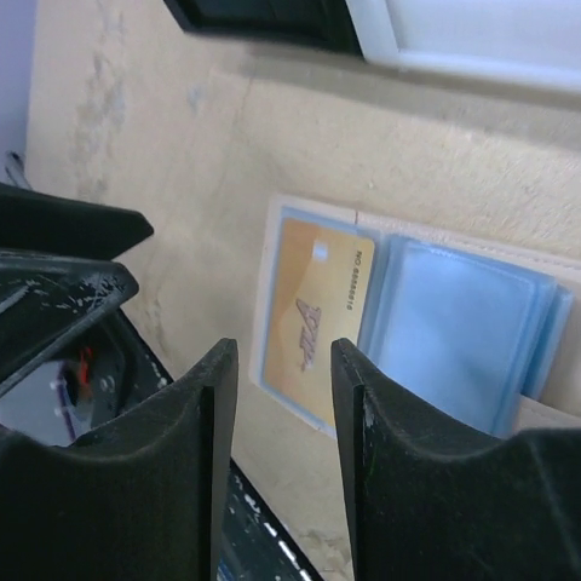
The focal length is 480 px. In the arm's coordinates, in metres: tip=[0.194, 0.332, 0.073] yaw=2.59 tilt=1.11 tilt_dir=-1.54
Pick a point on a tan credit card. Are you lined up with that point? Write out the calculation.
Tan credit card: pixel (323, 263)
Going straight down, the gripper lands at: (390, 332)
Offset right in the picture: about -0.037 m
Offset up in the picture: about 0.028 m
Picture right, in the arm's axes = (cos(yaw), sin(yaw)) = (cos(2.59), sin(2.59)) = (-0.852, 0.524)
Picture up, in the arm's axes = (-sin(yaw), cos(yaw)) = (-0.524, -0.852)
Move = offset right * picture right + offset up * picture up = -0.037 * (-0.852, 0.524) + 0.028 * (-0.524, -0.852) = (0.017, -0.043) m
Target = tip + move = (0.194, 0.332) + (0.017, -0.043) = (0.211, 0.289) m
Length of the move = sqrt(0.017^2 + (-0.043)^2) = 0.046 m
Lined up (within 0.02 m)? 0.046 >= 0.02, so no
